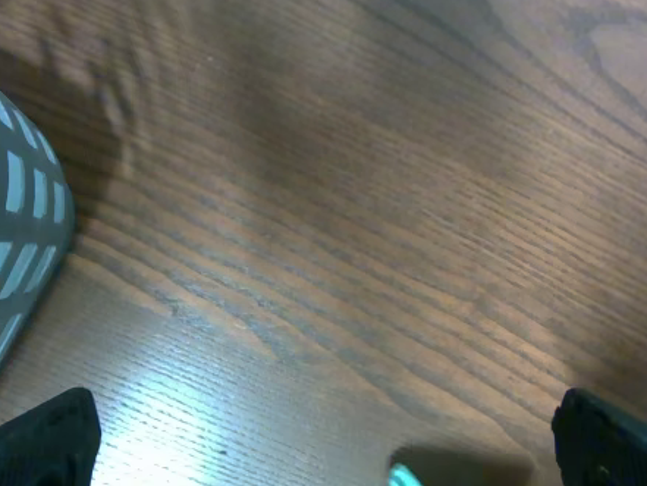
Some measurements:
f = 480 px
(1) In this picture, how far from the camera is the point at (388, 344)?
Solution: ~26.3 cm
(2) Please give distance of the point at (388, 238) from the point at (121, 43).
Solution: ~17.8 cm
(3) How far does the camera sit from the point at (572, 218)?
Solution: ~28.0 cm
(4) Can you measure the point at (388, 344) to the point at (109, 159)?
Solution: ~17.9 cm
(5) Which is more close to camera, the point at (121, 43) or the point at (593, 473)?
Solution: The point at (593, 473)
(6) Does the gap between the lens and the point at (109, 159) exceed 60 cm? (Y/N)
Solution: N
